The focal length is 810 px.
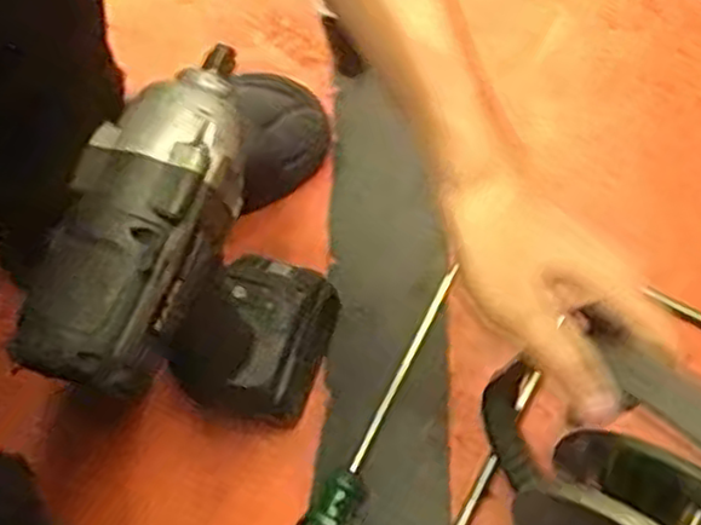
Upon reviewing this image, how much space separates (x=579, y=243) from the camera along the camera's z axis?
331 mm

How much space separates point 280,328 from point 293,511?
0.472 feet

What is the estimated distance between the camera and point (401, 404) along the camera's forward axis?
1.957 ft

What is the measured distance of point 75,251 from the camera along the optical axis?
0.382 meters

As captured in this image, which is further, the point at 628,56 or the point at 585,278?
the point at 628,56

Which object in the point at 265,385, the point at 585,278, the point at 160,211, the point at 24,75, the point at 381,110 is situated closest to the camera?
the point at 585,278

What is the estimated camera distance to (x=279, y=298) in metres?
0.550

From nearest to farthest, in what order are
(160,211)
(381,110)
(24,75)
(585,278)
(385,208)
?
(585,278)
(160,211)
(24,75)
(385,208)
(381,110)

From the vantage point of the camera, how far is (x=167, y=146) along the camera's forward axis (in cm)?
39.6

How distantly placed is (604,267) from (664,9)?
1.477ft

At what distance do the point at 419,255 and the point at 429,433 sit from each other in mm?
139

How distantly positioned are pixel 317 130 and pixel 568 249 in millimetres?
368

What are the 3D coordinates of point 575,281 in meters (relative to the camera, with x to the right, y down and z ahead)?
(0.095, 0.008, 0.332)

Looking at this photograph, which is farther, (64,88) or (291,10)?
(291,10)

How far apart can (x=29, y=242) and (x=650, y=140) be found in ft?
1.535

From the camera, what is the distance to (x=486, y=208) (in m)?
0.343

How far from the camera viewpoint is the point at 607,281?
1.078 feet

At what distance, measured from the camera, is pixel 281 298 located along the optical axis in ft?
1.807

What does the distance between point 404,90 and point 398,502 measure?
322 millimetres

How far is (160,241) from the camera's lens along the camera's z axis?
38.5 centimetres

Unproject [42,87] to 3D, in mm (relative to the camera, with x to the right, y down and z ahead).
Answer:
(-162, -93, 459)

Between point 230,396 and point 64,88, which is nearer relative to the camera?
point 64,88

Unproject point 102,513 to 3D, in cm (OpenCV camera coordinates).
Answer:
(-17.0, 17.5, 58.9)
